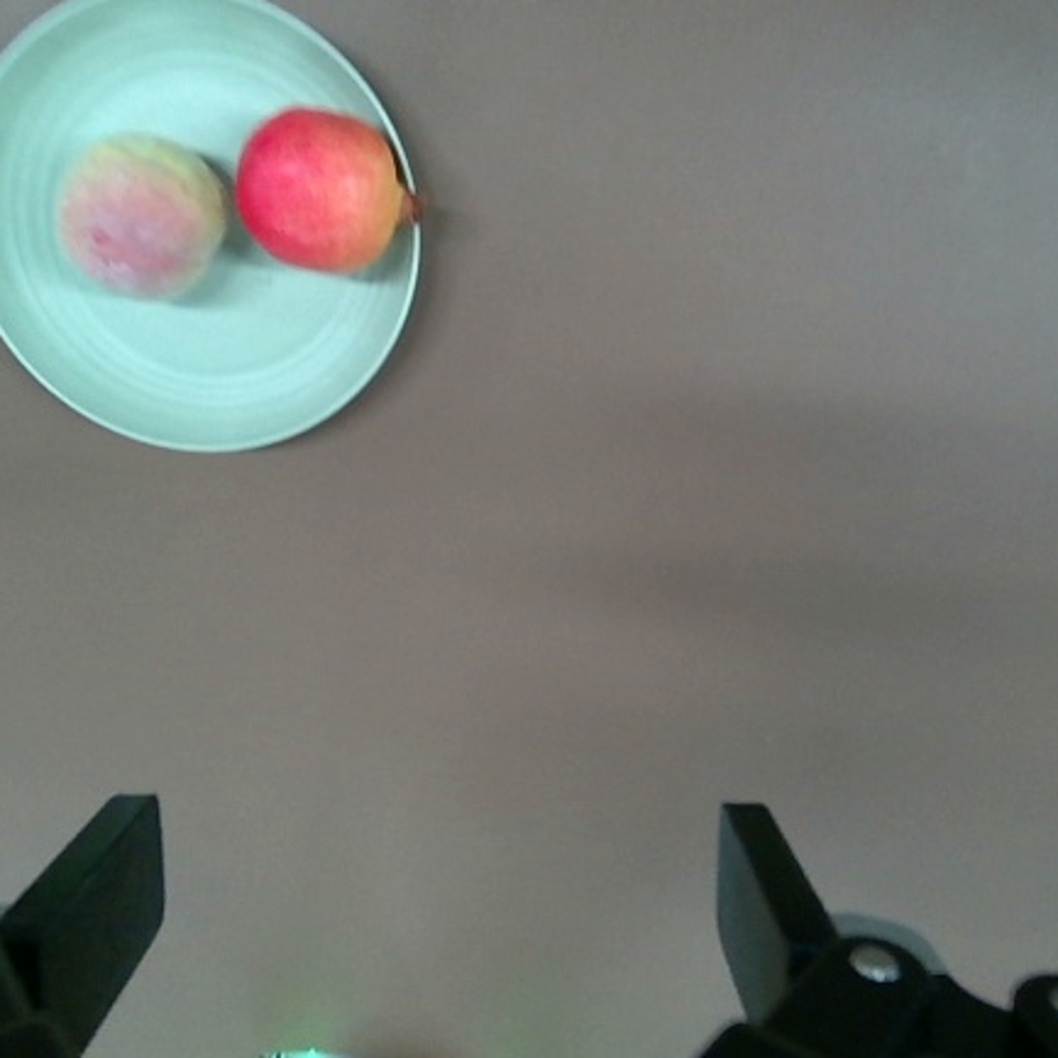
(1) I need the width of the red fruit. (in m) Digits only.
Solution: 0.076
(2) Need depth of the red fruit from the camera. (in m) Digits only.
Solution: 0.418
